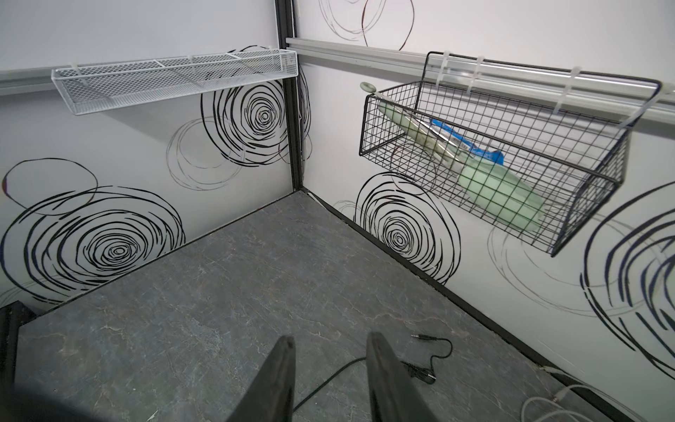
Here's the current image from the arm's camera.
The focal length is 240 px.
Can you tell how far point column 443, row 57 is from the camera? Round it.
36 centimeters
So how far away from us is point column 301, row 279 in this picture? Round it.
56 centimeters
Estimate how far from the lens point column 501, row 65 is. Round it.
32 centimeters
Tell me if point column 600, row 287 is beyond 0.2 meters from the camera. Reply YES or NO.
YES
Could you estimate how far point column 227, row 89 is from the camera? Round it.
61 centimeters
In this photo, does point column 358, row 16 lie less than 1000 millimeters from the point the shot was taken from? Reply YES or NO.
YES
